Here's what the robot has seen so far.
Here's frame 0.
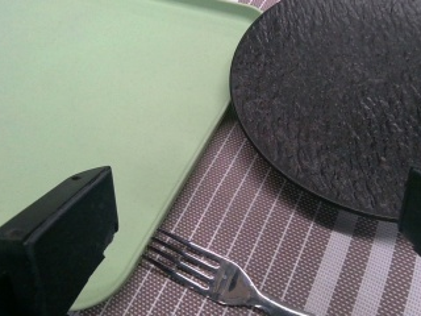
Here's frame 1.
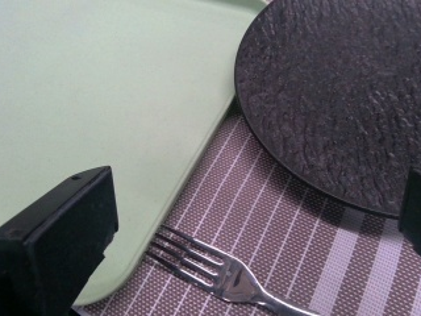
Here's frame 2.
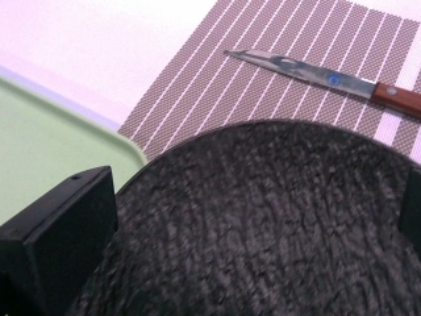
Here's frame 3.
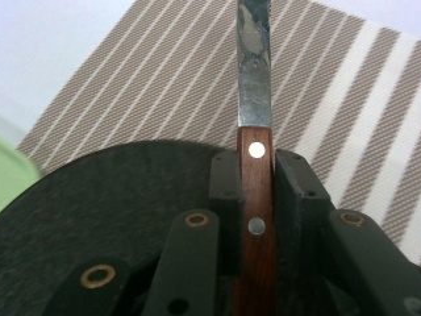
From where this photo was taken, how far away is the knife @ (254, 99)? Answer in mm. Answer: 95 millimeters
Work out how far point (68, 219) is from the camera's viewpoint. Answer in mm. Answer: 147 millimeters
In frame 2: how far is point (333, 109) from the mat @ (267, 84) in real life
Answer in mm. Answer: 47 millimeters
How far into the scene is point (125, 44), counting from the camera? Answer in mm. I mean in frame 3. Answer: 201 millimeters
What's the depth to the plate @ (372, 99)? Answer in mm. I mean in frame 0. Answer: 193 millimeters
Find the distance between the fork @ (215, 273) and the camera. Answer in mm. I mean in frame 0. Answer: 168 millimeters
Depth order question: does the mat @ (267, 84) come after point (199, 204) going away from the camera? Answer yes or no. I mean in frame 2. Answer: yes
